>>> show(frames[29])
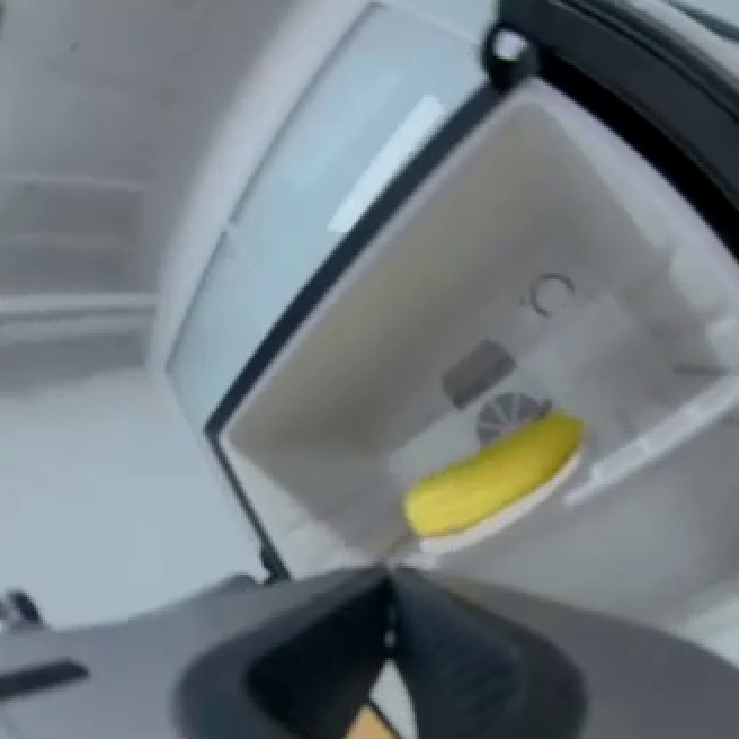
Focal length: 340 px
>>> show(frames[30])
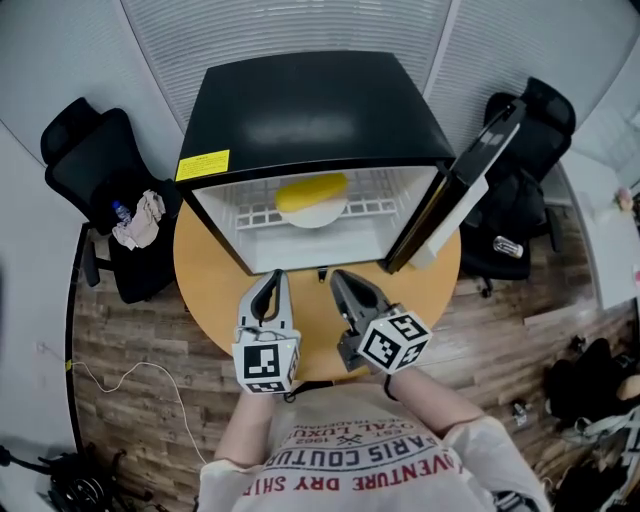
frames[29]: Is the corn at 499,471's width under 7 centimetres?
Yep.

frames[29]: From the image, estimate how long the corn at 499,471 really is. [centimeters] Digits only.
15.4

